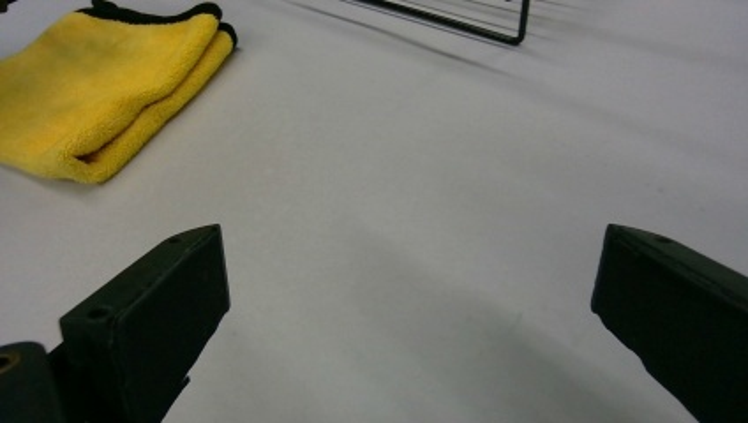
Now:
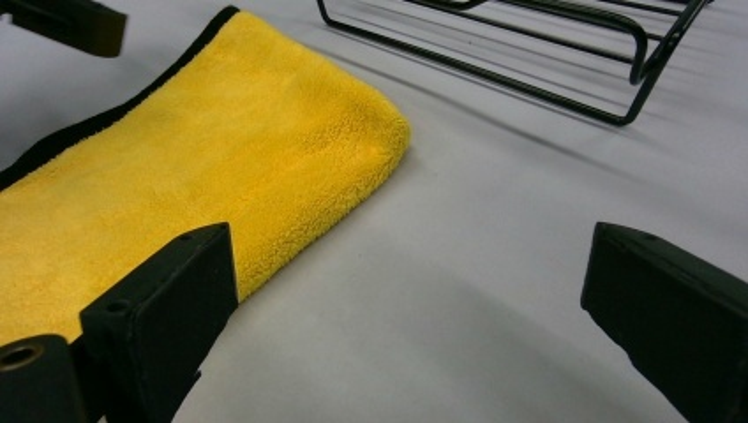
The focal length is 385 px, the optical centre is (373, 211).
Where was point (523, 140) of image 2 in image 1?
[442, 57]
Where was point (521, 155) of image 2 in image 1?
[438, 67]
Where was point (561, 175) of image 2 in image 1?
[465, 77]
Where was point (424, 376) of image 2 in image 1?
[342, 197]
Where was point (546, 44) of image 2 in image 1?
out of view
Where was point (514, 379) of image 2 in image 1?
[403, 195]
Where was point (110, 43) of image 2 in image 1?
moved
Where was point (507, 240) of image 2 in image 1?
[416, 118]
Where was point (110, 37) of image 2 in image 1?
moved
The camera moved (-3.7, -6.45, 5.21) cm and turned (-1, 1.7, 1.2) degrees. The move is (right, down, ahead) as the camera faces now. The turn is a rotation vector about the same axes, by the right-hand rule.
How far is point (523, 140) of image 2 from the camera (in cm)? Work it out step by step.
Same point in image 1: (442, 57)
Lens distortion: small
With the camera's turn undone = (442, 57) rotated by (1, -1.7, -1.2) degrees = (427, 49)
Disparity in x = 427 - 523 = -96 px
Pixels from centre = 427 - 373 = 54 px
Depth = (focal length * move right - pixels from centre * move ahead) / disparity = (385 * (-3.7) - 54 * 5.21) / (-96) = (-1424.5 - 281.34) / (-96) = -1705.84 / (-96) = 17.8 cm
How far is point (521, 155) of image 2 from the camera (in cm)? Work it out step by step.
Same point in image 1: (438, 67)
Lens distortion: small
With the camera's turn undone = (438, 67) rotated by (1, -1.7, -1.2) degrees = (424, 59)
Disparity in x = 424 - 521 = -97 px
Pixels from centre = 424 - 373 = 51 px
Depth = (focal length * move right - pixels from centre * move ahead) / disparity = (385 * (-3.7) - 51 * 5.21) / (-97) = (-1424.5 - 265.71) / (-97) = -1690.21 / (-97) = 17.4 cm
